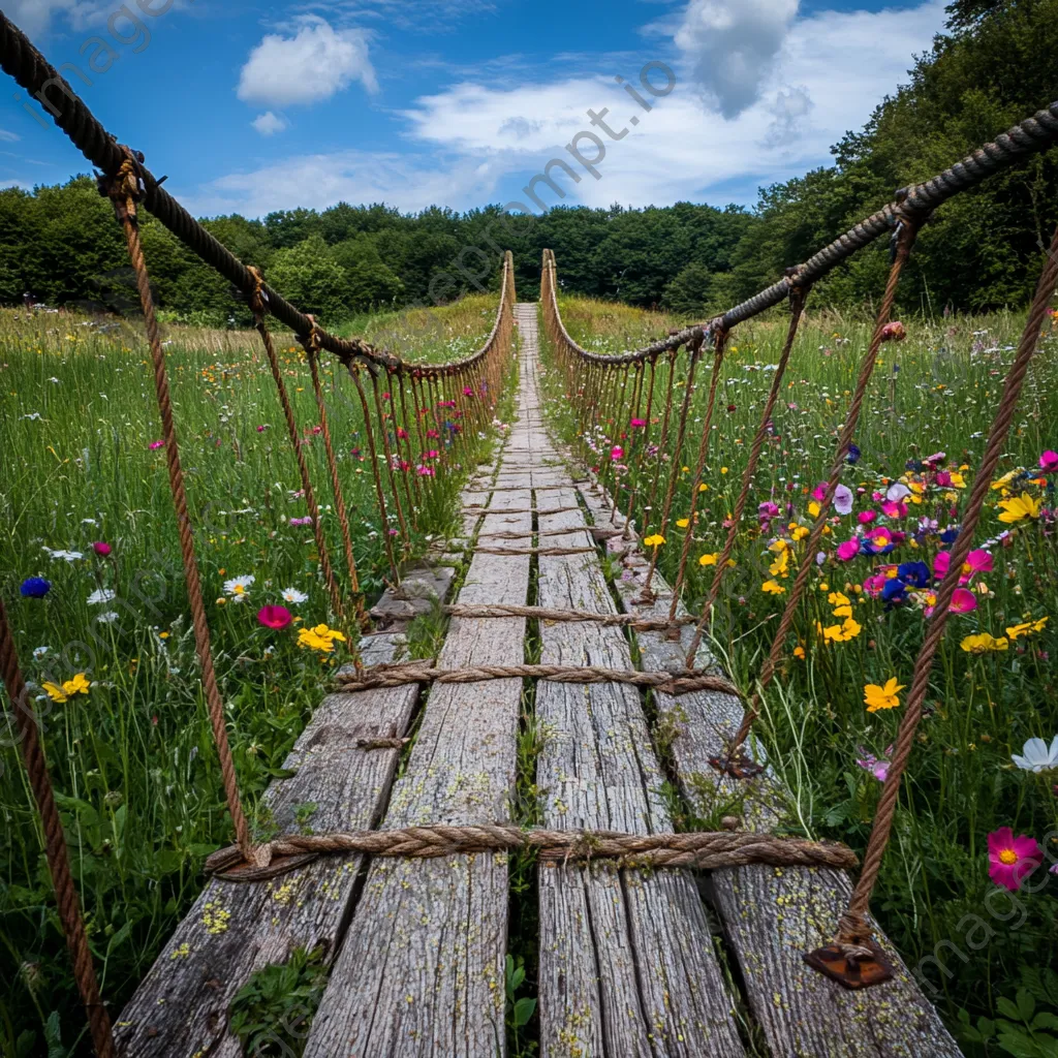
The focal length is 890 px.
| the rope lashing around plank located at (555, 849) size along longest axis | 1.00 m. |
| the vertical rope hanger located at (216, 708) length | 1.02 m. |
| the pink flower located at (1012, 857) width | 0.07 m. |
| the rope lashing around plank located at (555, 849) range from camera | 1.42 m. |
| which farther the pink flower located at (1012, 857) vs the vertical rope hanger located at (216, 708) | The vertical rope hanger. |
